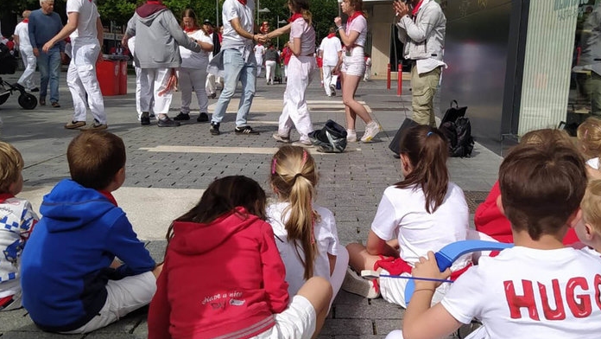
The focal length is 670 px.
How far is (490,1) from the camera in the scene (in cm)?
967

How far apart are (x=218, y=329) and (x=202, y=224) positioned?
0.40 metres

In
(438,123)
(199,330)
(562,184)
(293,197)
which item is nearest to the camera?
(562,184)

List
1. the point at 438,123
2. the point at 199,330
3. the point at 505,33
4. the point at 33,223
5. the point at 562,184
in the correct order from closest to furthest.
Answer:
the point at 562,184 < the point at 199,330 < the point at 33,223 < the point at 505,33 < the point at 438,123

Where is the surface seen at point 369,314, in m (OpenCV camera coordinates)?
(0.36, 0.76, 3.48)

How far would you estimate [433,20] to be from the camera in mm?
7857

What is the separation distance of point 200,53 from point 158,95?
115 centimetres

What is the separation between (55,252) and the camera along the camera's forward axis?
119 inches

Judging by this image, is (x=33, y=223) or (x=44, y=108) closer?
(x=33, y=223)

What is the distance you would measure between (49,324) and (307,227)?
1.30 m

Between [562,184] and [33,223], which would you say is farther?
[33,223]

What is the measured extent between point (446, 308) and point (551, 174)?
527 mm

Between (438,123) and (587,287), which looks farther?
(438,123)

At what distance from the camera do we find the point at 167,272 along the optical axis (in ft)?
8.37

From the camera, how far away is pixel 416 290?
7.42 feet

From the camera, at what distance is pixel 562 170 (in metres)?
1.96

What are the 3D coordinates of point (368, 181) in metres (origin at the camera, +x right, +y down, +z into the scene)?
(0.68, 0.12, 6.67)

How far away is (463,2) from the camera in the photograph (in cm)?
1140

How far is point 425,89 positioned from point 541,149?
5.82 metres

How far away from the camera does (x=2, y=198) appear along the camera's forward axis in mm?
3435

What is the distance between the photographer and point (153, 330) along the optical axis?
2637 mm

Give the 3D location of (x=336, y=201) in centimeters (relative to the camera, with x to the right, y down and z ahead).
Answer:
(32, 28, 585)

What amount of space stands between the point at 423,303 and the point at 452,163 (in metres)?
5.77
